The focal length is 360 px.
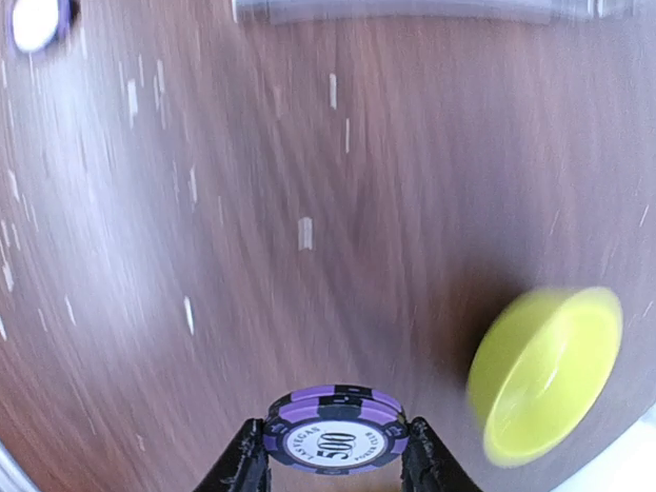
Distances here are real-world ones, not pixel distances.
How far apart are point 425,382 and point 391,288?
2.80 inches

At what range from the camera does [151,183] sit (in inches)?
5.67

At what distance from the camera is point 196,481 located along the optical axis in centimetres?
18.4

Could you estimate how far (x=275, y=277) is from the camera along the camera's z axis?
0.548 ft

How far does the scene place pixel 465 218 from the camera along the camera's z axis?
0.18 m

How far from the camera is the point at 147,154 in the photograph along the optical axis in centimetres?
14.1

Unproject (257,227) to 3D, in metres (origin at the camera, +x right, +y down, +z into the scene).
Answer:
(-0.032, -0.009, 0.160)

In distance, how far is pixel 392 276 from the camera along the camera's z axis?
0.18 m

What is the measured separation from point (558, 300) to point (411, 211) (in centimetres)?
10.1

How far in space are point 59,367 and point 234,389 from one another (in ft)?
0.33

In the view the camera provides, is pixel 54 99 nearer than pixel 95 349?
Yes

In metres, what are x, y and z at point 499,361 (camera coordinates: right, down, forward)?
(0.089, 0.060, 0.164)

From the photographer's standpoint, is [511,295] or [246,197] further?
[511,295]

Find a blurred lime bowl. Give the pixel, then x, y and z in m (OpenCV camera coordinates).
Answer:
(547,376), at (0.160, 0.096, 0.216)

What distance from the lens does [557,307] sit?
163mm

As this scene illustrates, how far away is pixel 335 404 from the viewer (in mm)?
78

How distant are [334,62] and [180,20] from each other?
75 mm

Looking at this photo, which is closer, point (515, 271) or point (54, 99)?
point (54, 99)
